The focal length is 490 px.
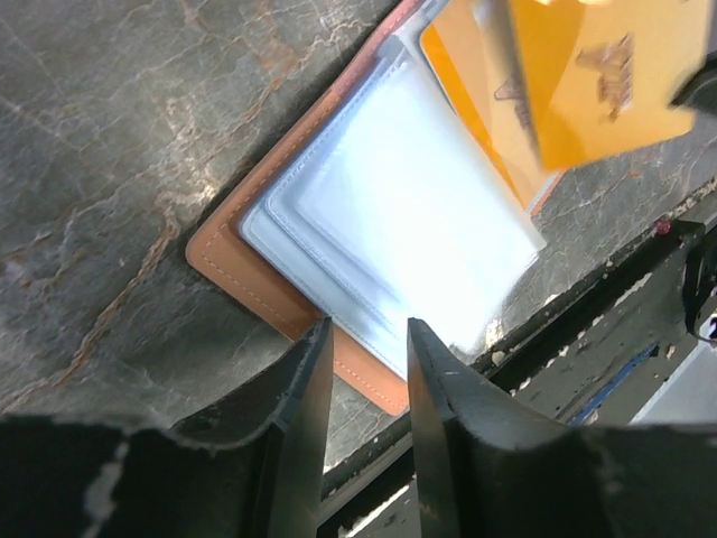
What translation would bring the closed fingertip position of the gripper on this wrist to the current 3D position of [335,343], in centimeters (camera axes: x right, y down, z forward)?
(-1.0, 0.4, 0.3)

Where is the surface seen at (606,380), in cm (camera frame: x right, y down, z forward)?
(15.7, 7.1, 29.9)

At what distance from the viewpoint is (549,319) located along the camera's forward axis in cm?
26.0

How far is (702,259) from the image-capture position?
323mm

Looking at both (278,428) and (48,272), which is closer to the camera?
(278,428)

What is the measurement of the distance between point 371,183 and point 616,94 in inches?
3.66

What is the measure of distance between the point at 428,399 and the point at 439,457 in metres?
0.015

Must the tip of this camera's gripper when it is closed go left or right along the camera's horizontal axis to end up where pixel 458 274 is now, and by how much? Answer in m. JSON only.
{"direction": "right", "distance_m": 0.032}

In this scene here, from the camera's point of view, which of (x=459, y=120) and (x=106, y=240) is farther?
(x=459, y=120)

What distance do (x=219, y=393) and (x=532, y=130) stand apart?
0.142 m

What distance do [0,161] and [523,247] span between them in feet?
0.542

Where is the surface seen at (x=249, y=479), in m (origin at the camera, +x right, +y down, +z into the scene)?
(-0.011, 0.021, 0.048)

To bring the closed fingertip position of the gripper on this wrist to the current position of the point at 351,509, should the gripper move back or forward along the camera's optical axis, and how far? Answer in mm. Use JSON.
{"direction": "forward", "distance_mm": 48}

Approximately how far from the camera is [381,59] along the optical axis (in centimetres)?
13.4

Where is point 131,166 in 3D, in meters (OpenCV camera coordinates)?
(-0.051, -0.023, 0.111)

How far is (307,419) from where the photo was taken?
3.44 inches

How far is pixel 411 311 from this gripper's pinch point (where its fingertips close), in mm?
20

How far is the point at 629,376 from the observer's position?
313 millimetres

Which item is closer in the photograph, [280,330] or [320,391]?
[320,391]

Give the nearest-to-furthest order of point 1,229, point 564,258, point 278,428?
point 278,428 → point 1,229 → point 564,258

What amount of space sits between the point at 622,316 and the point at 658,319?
0.054 meters

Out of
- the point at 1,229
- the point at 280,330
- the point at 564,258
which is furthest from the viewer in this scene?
the point at 564,258

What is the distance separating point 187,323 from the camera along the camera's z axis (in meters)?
0.129

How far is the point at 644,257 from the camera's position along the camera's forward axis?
307mm

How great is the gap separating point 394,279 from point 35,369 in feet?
0.318

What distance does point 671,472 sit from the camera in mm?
30

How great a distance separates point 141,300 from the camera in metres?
0.121
